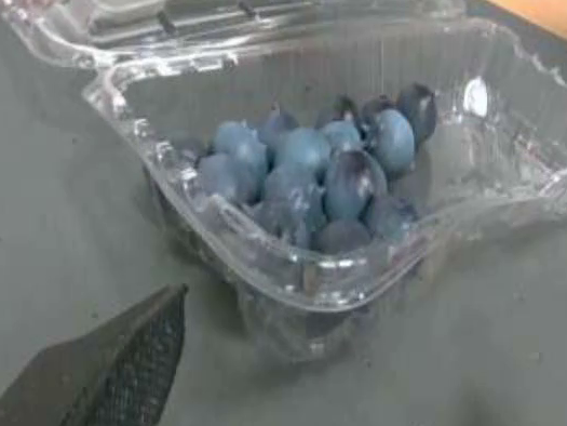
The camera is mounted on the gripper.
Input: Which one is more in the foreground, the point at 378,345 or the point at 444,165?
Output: The point at 378,345
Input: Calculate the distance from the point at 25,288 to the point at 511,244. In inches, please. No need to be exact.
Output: 6 inches
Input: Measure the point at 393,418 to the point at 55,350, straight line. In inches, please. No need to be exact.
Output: 3 inches
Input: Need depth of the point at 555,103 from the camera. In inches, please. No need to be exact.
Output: 9 inches
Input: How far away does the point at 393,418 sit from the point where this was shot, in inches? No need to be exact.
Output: 5 inches
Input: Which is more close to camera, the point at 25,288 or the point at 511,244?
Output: The point at 25,288
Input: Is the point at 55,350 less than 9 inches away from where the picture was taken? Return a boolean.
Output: True
